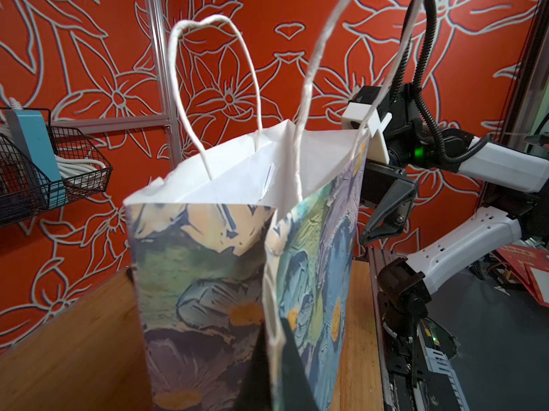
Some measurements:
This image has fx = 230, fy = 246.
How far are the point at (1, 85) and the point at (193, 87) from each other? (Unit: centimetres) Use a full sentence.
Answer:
The actual distance between the point at (1, 85) and the point at (193, 87) is close to 45.8 centimeters.
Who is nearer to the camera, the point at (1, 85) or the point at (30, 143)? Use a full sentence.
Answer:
Out of the point at (1, 85) and the point at (30, 143), closest to the camera is the point at (30, 143).
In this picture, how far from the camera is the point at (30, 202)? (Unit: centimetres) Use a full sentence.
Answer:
By my estimate, the point at (30, 202) is 39.6 centimeters from the camera.
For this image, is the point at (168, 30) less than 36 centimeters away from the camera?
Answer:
Nope.
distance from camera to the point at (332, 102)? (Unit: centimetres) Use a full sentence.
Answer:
The distance between the lens and the point at (332, 102) is 65.7 centimeters.
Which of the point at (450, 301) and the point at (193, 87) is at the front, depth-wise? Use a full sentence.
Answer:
Between the point at (450, 301) and the point at (193, 87), the one that comes first in depth is the point at (450, 301).
